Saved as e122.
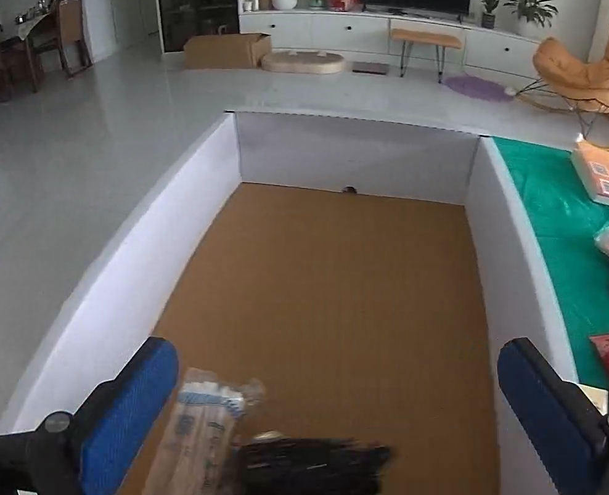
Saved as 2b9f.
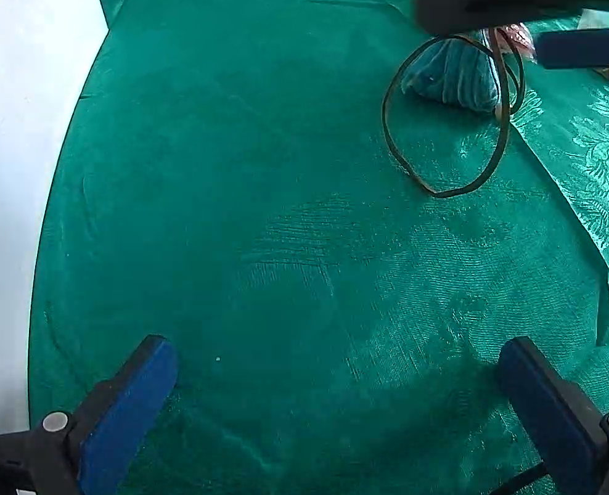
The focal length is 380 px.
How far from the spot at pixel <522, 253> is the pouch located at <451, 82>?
8.9 centimetres.

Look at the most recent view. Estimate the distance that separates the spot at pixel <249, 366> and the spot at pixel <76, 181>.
12.8 centimetres.

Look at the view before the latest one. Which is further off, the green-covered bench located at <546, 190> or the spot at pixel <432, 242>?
The green-covered bench located at <546, 190>.

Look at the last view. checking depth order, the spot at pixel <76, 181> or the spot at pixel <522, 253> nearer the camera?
The spot at pixel <522, 253>.

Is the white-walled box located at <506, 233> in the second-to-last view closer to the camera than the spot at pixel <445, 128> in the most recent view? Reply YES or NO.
NO.

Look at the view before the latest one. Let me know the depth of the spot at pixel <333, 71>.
241.6 centimetres.

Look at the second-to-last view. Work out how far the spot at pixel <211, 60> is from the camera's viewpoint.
257.0 centimetres.

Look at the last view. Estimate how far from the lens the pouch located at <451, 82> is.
15.9 centimetres.

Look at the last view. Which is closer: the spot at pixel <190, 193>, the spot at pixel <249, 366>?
The spot at pixel <249, 366>.

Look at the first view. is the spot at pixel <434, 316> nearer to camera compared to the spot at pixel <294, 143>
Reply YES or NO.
YES.

